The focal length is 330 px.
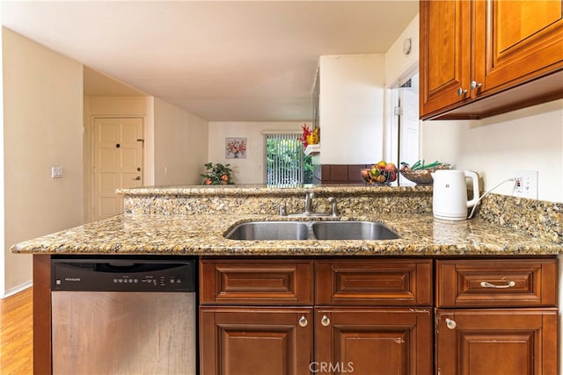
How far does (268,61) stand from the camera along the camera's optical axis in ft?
11.7

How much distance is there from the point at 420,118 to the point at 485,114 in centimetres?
27

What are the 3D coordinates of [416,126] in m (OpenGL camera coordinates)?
(1.31, 0.59, -3.26)

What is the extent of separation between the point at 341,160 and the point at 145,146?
3.40 metres

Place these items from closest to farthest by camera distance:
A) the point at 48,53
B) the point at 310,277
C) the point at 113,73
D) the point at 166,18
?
the point at 310,277 → the point at 166,18 → the point at 48,53 → the point at 113,73

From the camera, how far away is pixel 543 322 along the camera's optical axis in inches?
42.0

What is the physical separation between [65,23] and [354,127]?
104 inches

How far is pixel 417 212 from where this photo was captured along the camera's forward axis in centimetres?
174

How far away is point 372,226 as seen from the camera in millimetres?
1614

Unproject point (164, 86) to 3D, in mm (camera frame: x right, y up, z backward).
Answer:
(-1628, 1403, -4641)

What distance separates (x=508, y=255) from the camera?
107cm

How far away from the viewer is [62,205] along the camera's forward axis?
3424mm

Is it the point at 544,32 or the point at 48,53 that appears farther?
the point at 48,53

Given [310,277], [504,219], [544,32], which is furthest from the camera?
[504,219]

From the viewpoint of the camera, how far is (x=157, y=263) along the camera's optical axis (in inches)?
43.8

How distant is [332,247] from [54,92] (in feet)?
11.3

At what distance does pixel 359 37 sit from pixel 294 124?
5.22 meters

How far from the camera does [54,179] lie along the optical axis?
3.30 m

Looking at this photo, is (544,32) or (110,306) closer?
(544,32)

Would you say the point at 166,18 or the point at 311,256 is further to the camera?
the point at 166,18

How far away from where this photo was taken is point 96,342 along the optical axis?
111 centimetres

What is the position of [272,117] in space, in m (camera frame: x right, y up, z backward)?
(-0.21, 1.59, -7.56)

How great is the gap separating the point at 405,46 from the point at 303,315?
2416 millimetres
